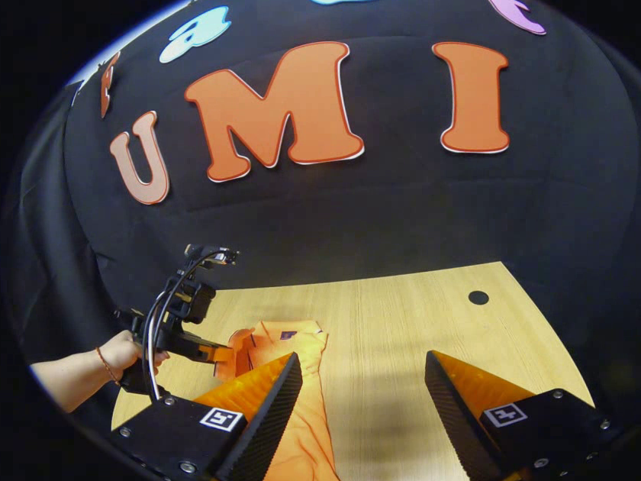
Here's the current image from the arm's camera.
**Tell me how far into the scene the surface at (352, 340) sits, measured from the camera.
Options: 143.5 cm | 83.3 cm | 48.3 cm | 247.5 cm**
48.3 cm

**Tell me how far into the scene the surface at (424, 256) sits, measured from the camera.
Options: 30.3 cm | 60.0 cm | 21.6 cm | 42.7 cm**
60.0 cm

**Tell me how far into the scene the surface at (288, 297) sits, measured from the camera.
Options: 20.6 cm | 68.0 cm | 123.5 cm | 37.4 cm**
68.0 cm

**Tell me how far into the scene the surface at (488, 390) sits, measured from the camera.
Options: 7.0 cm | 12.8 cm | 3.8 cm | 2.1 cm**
7.0 cm

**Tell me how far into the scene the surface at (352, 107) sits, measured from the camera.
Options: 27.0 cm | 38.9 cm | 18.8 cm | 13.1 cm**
38.9 cm

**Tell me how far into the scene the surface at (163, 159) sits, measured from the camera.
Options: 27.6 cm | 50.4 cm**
50.4 cm

